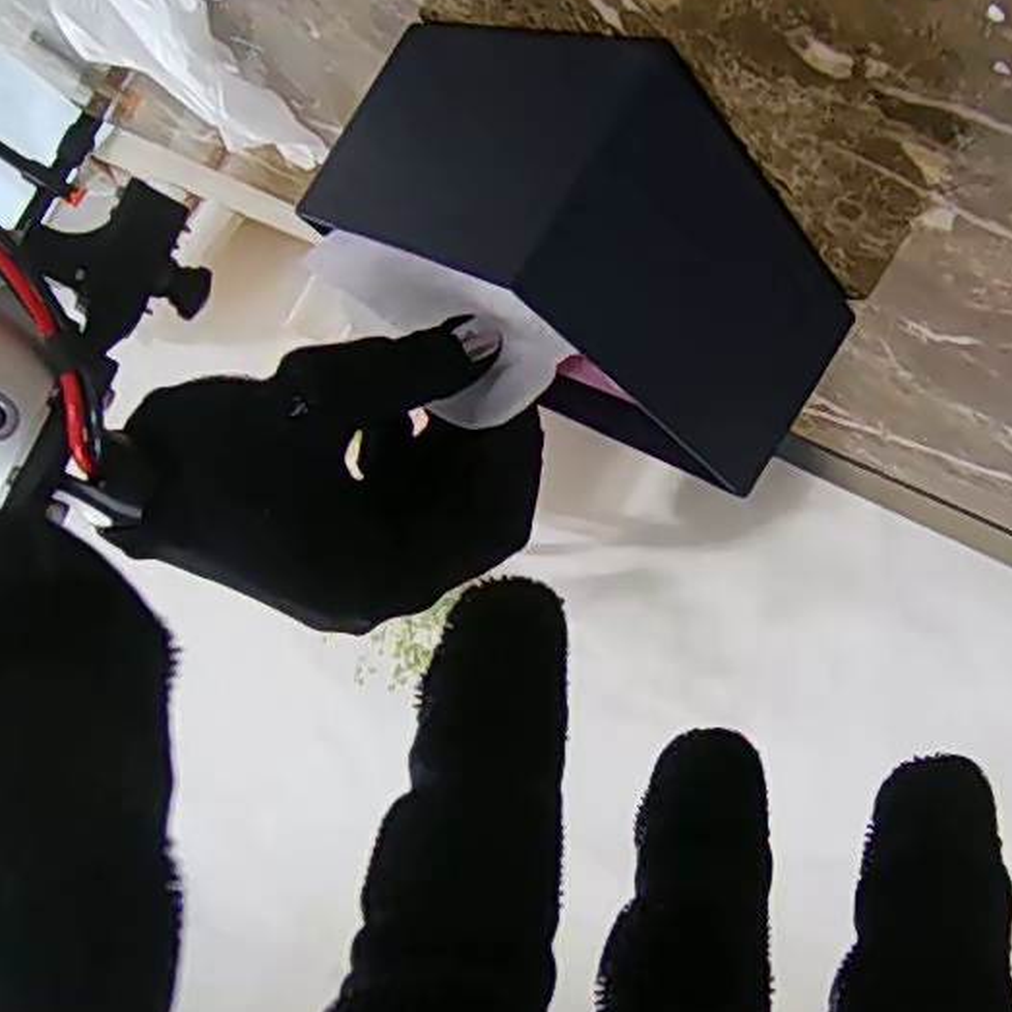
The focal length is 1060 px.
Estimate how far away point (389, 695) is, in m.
0.771
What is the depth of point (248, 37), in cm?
44.9
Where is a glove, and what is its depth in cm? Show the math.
Pixel: (331, 538)
Edges: (287, 357), (366, 629)
Size in the image = √((366 - 287)² + (629 - 357)²) = 283 px
True size ≈ 8.8 cm
Distance = focal length × true size / size in the image = 1060 × 8.8 / 283 = 33.0 cm
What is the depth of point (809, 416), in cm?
52.9
